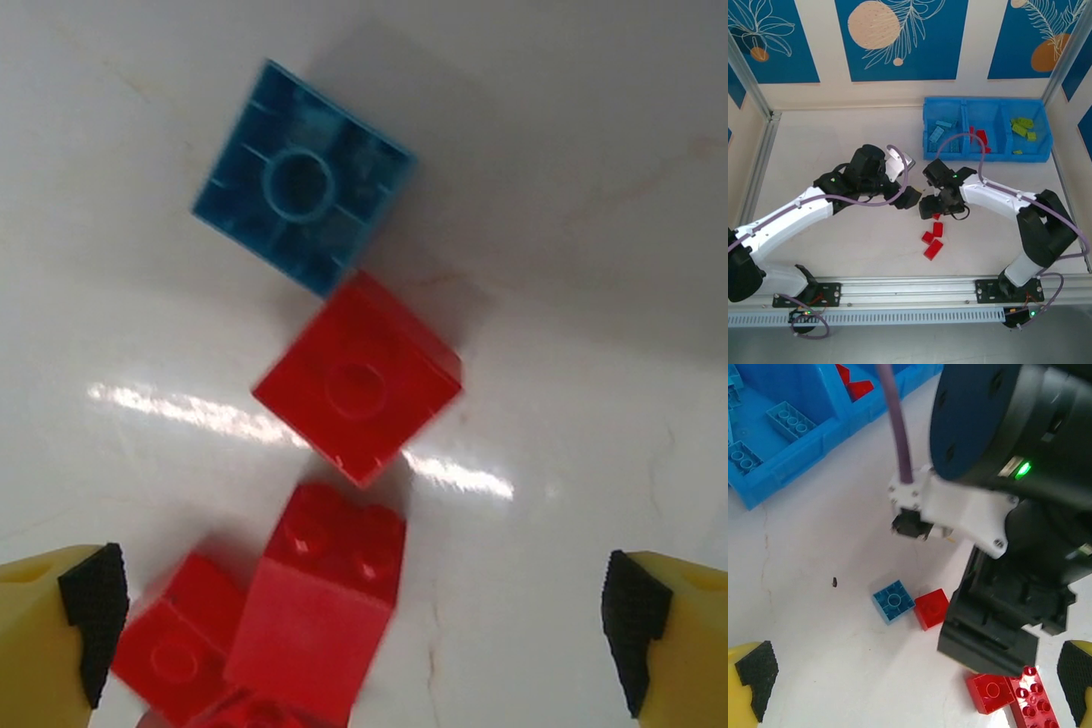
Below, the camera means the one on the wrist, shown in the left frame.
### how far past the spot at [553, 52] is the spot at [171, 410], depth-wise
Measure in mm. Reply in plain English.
The spot at [171, 410] is 37 millimeters farther back.

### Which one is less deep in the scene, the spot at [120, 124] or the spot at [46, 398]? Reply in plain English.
The spot at [120, 124] is closest.

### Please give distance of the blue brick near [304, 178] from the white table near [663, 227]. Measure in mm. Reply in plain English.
The distance is about 75 millimeters.

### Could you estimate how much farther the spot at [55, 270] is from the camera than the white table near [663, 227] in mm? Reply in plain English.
That's about 23 millimeters.

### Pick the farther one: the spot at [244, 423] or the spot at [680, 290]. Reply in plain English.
The spot at [244, 423].

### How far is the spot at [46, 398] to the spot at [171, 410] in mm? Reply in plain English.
About 36 millimeters apart.

